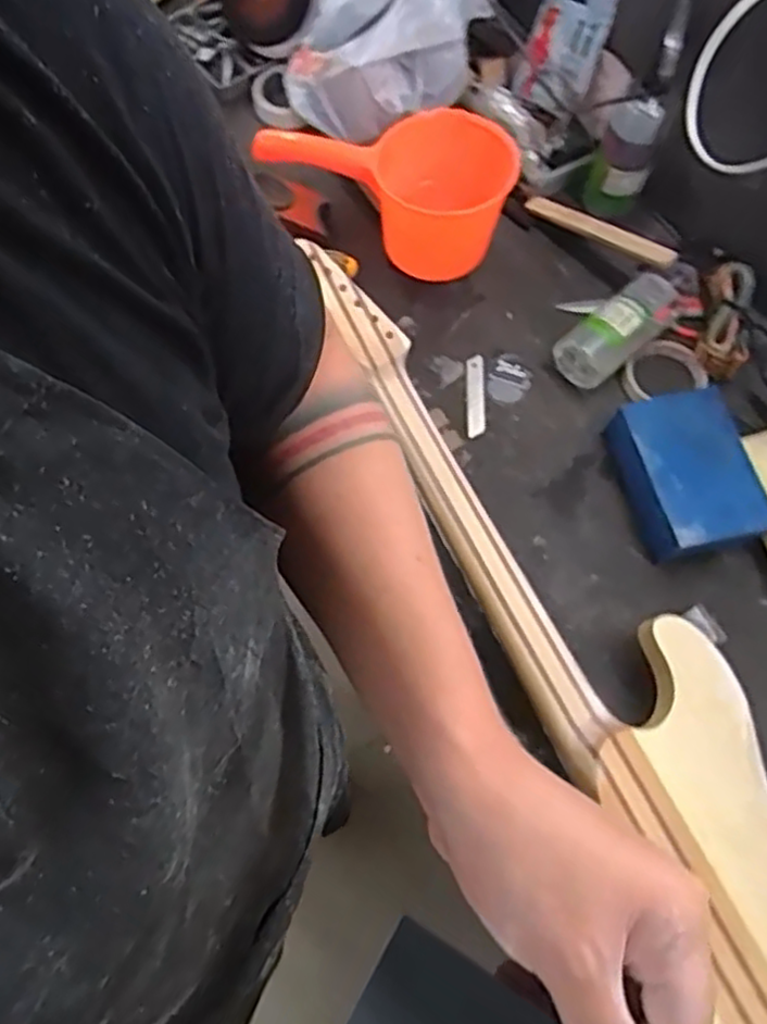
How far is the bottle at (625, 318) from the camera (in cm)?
81.4
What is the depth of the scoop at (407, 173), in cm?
86.8
